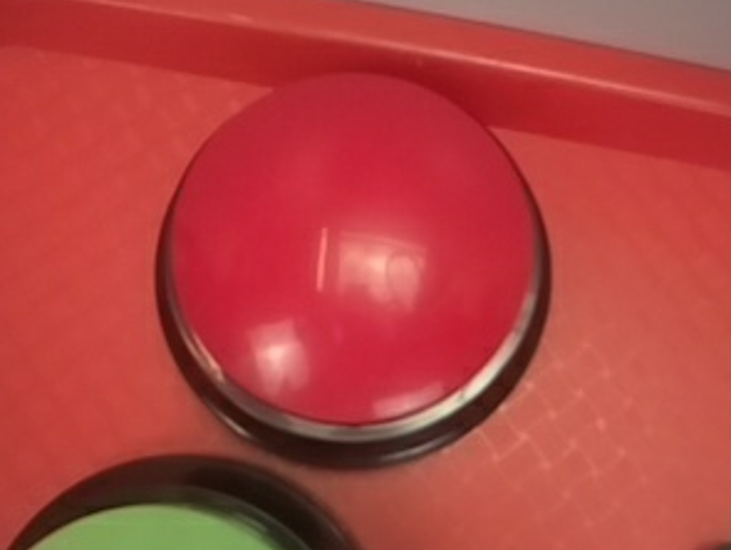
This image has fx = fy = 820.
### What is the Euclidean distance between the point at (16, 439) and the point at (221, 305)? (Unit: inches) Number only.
2.6

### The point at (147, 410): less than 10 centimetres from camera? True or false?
false

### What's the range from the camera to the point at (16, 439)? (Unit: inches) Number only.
7.3

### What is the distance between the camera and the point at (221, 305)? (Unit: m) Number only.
0.158

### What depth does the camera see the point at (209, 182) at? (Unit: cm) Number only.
16.6

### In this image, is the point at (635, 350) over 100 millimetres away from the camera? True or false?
true

